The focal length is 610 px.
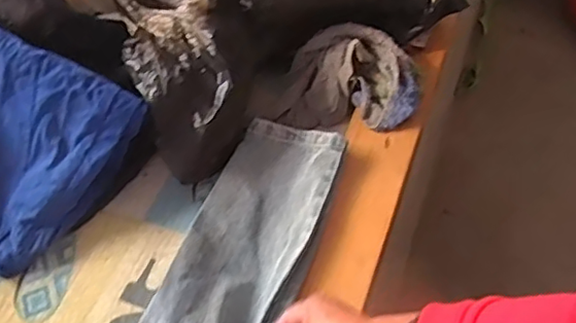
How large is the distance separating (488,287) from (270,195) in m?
1.060

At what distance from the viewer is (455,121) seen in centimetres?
173.4

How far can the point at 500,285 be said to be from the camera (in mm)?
1629

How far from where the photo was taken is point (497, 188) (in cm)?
169.6

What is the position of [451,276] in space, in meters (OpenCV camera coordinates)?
(0.438, 0.305, 1.633)

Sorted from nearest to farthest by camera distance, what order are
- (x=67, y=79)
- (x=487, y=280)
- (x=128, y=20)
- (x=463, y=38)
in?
(x=67, y=79), (x=128, y=20), (x=487, y=280), (x=463, y=38)

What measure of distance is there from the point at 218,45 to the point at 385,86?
22.9 cm

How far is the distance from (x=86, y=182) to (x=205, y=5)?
0.876 feet

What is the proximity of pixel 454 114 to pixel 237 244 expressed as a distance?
1.172 meters

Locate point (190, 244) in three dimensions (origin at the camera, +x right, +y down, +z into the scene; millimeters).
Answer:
(-115, 97, 714)

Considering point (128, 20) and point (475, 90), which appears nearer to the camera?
point (128, 20)

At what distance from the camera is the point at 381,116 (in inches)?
31.66

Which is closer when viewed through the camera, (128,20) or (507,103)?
(128,20)

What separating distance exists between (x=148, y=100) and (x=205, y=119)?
0.239 feet

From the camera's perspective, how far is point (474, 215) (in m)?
1.679

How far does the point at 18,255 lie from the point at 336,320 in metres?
0.426

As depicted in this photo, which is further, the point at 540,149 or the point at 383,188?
the point at 540,149

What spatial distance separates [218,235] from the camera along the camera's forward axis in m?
0.735

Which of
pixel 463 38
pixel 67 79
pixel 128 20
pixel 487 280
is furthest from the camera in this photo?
pixel 463 38

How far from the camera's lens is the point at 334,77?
0.831m

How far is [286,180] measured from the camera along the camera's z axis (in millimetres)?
776

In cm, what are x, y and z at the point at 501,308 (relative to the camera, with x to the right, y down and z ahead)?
(15.2, 10.4, 43.6)

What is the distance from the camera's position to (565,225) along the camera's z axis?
165.0 cm
